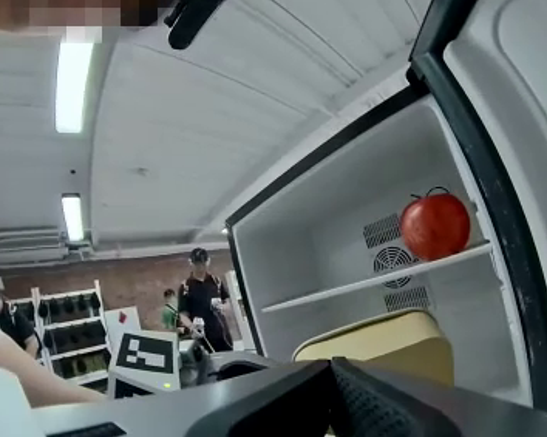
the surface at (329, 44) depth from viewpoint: 1.706 m
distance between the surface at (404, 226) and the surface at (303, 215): 0.234 m
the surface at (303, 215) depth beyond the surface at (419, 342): 0.291 m
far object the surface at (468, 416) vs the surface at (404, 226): the surface at (404, 226)
